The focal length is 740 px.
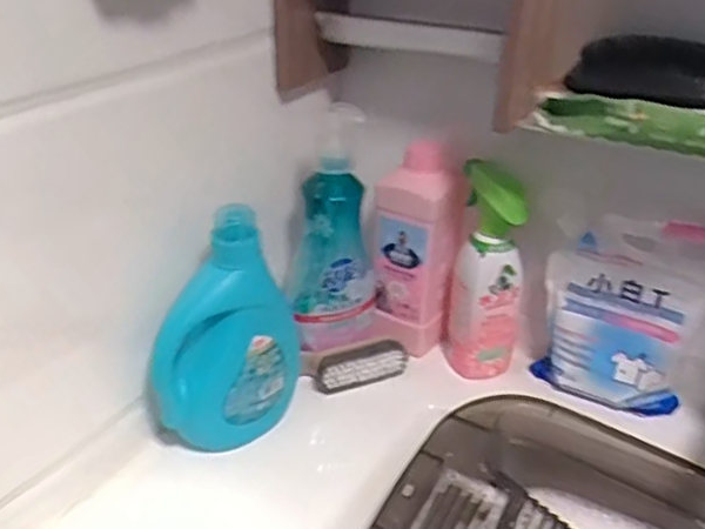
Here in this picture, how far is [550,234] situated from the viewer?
756 mm

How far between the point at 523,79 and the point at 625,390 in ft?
1.134

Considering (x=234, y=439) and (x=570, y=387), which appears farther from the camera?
(x=570, y=387)

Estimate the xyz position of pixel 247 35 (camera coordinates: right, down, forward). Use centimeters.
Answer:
(-10.1, -22.0, 71.2)

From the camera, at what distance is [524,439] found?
0.747 m

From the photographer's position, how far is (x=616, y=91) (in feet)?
2.056

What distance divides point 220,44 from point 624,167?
1.260 ft

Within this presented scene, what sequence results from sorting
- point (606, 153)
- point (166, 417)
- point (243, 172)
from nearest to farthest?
1. point (606, 153)
2. point (166, 417)
3. point (243, 172)

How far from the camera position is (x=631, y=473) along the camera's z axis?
0.714 m

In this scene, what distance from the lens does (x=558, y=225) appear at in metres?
0.745

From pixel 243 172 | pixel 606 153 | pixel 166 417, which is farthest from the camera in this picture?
pixel 243 172

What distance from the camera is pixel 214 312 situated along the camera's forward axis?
26.03 inches

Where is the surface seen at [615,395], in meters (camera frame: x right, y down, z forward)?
(0.278, 0.139, 0.781)

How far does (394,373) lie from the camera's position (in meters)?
0.828

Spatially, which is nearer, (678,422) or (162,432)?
(162,432)

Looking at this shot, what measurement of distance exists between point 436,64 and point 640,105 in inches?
8.77

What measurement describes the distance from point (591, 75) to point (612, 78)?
0.017 metres

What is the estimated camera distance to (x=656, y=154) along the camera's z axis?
58.2 centimetres

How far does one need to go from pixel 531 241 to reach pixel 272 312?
28.5 centimetres

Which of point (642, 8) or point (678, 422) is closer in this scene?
point (642, 8)

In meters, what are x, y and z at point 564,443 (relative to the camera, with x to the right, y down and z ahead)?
(0.216, 0.182, 0.749)

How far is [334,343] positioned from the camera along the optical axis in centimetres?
82.5

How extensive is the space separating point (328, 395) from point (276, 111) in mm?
314
